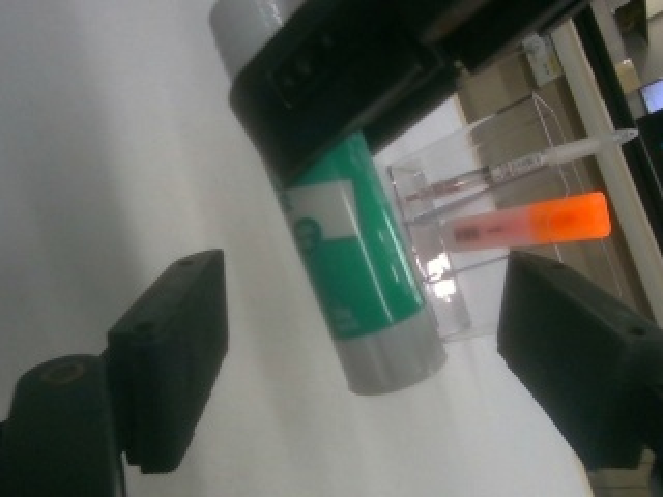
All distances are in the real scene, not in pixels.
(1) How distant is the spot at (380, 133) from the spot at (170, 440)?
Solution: 0.084 m.
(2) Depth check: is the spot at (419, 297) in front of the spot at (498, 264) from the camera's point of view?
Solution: Yes.
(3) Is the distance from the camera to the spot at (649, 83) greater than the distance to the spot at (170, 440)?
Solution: Yes.
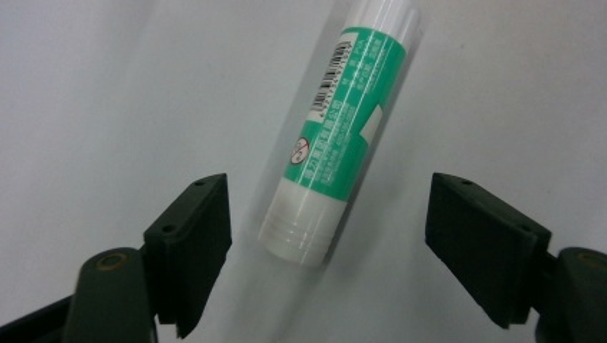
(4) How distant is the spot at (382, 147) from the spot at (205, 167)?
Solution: 0.073 m.
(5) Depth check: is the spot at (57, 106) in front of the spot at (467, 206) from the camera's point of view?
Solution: No.
